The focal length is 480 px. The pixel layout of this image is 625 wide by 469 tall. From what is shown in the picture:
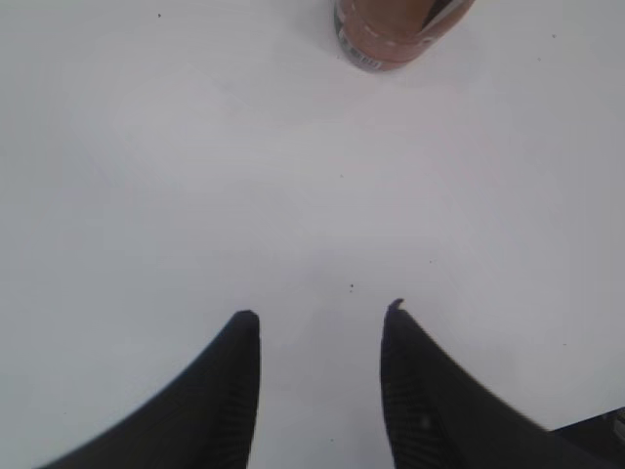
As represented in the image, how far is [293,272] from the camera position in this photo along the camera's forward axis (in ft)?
0.94

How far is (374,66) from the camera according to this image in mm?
272

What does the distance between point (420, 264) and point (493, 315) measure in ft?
0.19

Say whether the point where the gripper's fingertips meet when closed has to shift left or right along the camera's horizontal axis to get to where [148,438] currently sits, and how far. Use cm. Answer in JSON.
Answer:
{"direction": "left", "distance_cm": 2.5}

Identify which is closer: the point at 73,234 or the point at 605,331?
the point at 73,234

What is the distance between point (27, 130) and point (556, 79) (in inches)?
12.19

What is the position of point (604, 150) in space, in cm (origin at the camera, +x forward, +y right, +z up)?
(30.3, 18.3, 4.2)

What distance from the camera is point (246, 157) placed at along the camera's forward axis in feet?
0.92

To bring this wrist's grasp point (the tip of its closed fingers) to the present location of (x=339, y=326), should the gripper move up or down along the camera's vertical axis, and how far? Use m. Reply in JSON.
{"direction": "down", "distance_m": 0.034}

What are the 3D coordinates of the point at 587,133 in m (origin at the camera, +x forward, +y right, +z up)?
(0.301, 0.171, 0.053)

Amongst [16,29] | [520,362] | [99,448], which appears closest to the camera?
[99,448]

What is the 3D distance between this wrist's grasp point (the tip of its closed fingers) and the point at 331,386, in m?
0.19

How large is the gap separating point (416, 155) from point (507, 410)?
0.23 m

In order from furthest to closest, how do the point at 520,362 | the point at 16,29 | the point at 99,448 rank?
the point at 520,362 > the point at 16,29 > the point at 99,448

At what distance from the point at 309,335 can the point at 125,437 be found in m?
0.23

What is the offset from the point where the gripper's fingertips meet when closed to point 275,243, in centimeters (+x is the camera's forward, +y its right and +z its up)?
(16.5, -2.4, 1.7)

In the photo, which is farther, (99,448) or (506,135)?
(506,135)

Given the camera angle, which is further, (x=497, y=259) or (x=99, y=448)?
(x=497, y=259)

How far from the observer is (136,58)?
0.27 meters

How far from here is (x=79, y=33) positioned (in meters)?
0.27

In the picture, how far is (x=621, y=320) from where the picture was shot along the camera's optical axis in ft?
1.02

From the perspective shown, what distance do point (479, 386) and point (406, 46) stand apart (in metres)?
0.18

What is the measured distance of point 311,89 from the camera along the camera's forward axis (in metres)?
0.28

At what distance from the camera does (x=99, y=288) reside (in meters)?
0.28

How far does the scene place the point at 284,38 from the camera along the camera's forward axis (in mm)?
278

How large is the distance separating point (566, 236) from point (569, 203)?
0.069 ft

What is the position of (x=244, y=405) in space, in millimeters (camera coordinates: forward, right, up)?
(98, -14, -38)
